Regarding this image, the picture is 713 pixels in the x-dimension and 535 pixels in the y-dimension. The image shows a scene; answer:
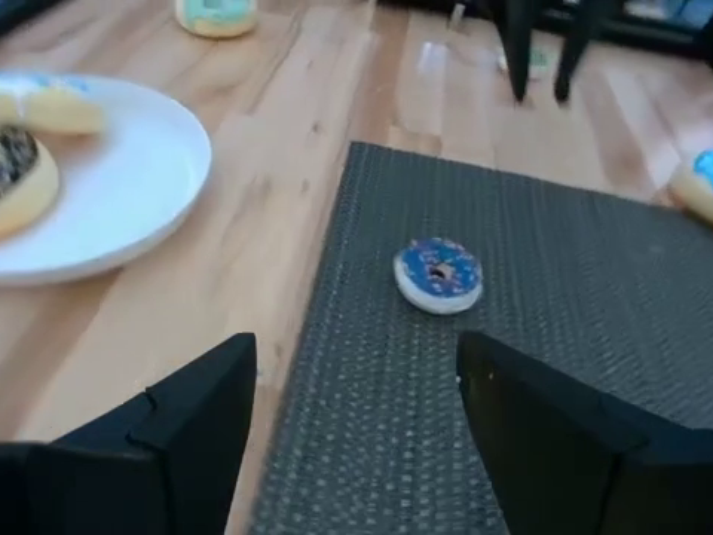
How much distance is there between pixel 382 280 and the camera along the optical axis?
0.935 ft

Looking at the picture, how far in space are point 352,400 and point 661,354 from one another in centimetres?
18.2

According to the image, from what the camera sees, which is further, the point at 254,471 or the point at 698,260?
the point at 698,260

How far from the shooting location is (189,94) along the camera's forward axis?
39.2 cm

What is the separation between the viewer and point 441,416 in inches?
9.07

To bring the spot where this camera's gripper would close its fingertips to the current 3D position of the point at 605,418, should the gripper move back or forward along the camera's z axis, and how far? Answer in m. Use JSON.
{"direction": "back", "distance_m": 0.041}

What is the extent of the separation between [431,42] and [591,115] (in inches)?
7.35

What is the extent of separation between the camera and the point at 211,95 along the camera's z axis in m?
0.396

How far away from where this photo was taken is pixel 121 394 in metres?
0.208

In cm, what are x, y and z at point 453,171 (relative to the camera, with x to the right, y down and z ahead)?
(7.3, -7.3, 37.6)

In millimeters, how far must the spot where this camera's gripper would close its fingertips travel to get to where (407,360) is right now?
144

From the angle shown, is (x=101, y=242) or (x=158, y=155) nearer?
(x=101, y=242)

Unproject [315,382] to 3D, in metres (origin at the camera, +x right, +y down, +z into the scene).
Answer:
(-0.020, 0.056, 0.231)

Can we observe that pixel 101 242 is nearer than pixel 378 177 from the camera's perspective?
Yes

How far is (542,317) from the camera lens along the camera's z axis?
11.28 inches

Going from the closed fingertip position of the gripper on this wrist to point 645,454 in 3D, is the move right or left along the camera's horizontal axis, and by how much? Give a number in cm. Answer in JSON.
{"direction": "right", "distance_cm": 3.3}

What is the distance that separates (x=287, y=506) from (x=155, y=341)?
10.1 centimetres

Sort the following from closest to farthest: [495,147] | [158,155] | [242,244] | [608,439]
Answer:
[608,439] → [242,244] → [158,155] → [495,147]

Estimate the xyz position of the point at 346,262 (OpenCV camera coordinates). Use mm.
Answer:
(-6, -3, 290)

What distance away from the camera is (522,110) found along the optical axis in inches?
18.21

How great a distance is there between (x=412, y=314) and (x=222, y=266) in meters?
0.111

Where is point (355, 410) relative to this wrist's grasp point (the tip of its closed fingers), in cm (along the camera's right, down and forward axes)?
(-0.2, 4.6, 11.5)

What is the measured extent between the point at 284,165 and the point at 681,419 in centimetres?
27.9

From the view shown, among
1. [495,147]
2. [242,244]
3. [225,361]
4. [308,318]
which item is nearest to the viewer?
[225,361]

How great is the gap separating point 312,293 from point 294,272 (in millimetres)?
18

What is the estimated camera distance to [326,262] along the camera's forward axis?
287 millimetres

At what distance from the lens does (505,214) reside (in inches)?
13.74
